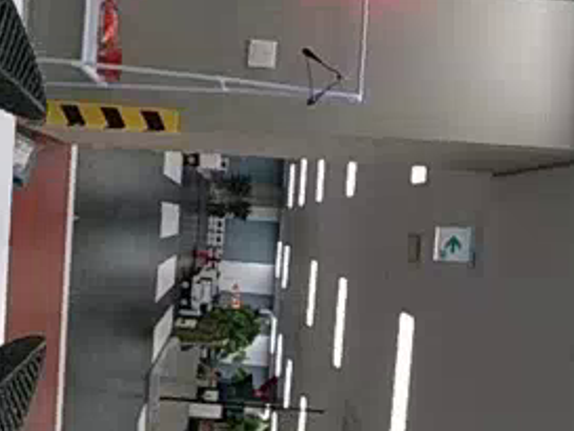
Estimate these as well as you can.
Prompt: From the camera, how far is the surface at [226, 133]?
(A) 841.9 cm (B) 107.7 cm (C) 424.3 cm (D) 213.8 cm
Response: (D) 213.8 cm

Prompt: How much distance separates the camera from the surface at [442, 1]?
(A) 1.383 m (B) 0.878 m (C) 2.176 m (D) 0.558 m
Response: (C) 2.176 m

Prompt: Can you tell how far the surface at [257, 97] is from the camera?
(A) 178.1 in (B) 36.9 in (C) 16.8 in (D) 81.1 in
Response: (D) 81.1 in

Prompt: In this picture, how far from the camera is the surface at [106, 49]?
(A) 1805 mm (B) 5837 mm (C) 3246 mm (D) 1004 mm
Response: (A) 1805 mm

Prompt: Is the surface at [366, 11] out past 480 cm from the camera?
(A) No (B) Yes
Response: (A) No

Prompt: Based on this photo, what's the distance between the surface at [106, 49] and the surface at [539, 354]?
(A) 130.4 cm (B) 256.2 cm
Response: (B) 256.2 cm

